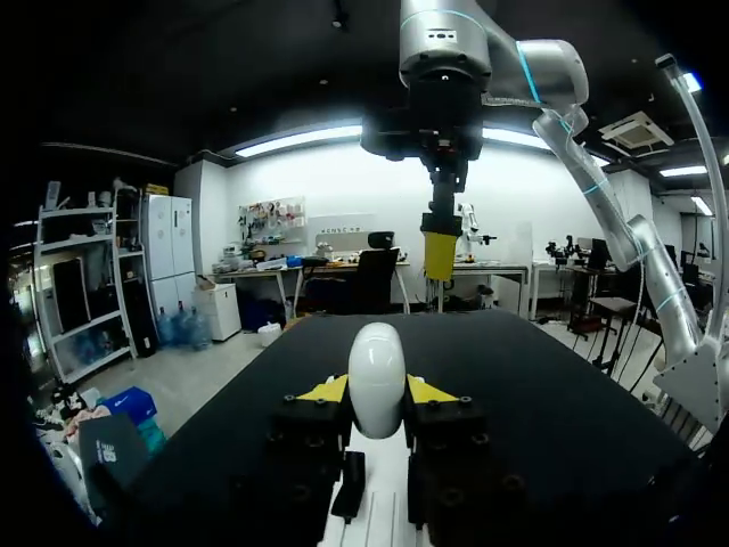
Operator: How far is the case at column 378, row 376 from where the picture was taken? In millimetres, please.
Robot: The case at column 378, row 376 has a depth from the camera of 85 mm.
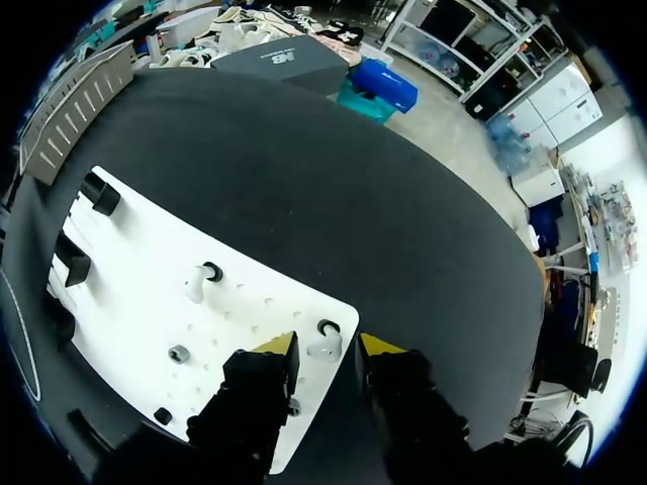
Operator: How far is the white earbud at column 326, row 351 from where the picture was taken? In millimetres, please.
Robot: The white earbud at column 326, row 351 has a depth from the camera of 99 mm.
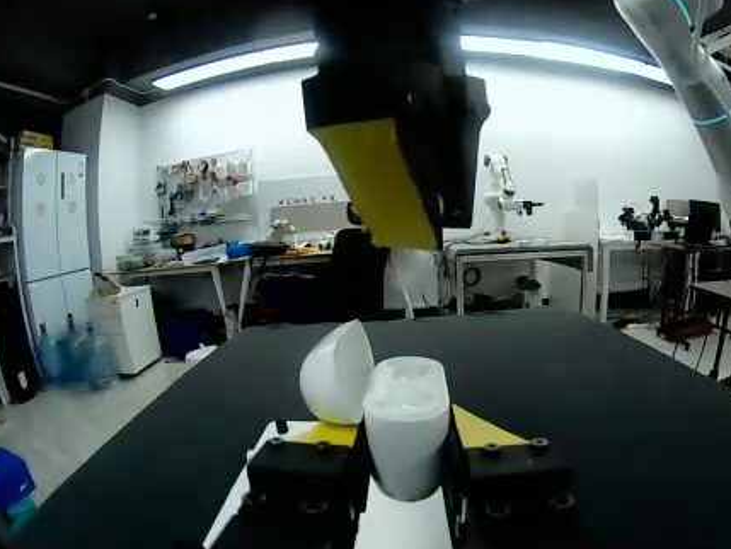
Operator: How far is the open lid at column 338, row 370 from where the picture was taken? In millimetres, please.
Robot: The open lid at column 338, row 370 has a depth from the camera of 103 mm.
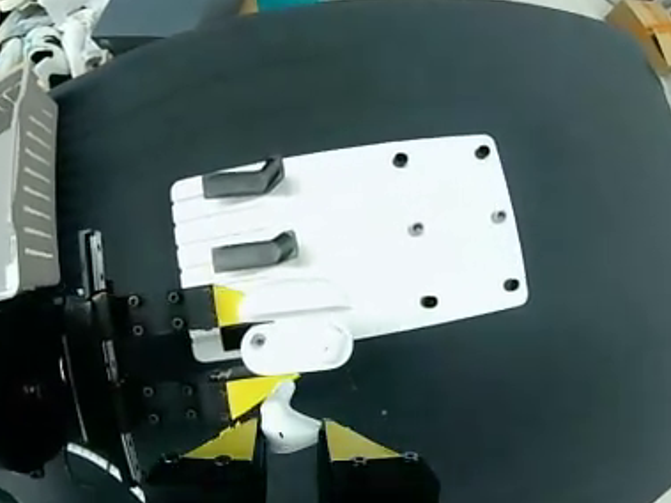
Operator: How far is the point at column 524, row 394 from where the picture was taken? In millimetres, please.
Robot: The point at column 524, row 394 has a depth from the camera of 306 mm.
